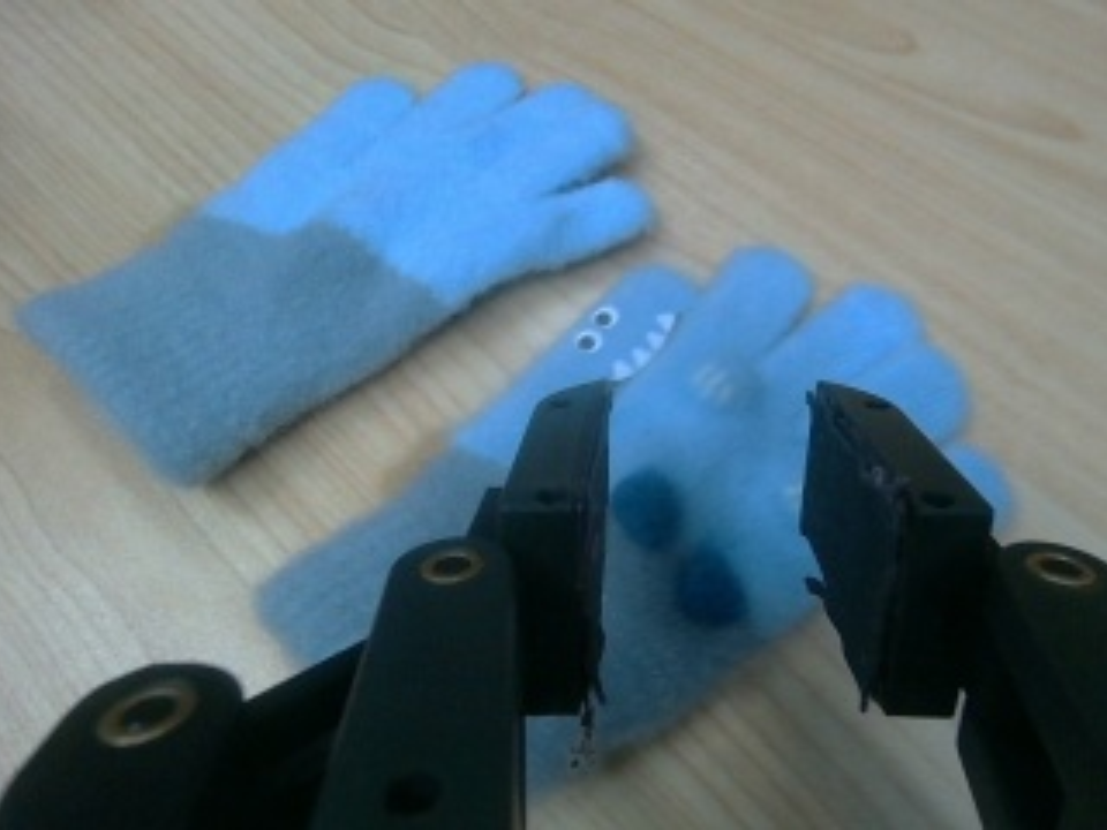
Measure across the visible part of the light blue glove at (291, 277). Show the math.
Physical span: about 12.9 cm
Edges: (88, 393), (602, 100)
Apparent span = sqrt((602 - 88)^2 + (393 - 100)^2) = 592 px
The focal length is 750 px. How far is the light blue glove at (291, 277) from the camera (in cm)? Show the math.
Depth = focal length * physical span / apparent span = 750 * 12.9 / 592 = 16.3 cm
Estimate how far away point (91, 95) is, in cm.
20.4
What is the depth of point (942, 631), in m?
0.074
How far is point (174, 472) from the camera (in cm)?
13.9
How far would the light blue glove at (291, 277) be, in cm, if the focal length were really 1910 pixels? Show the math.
Depth = focal length * physical span / apparent span = 1910 * 12.9 / 592 = 41.6 cm
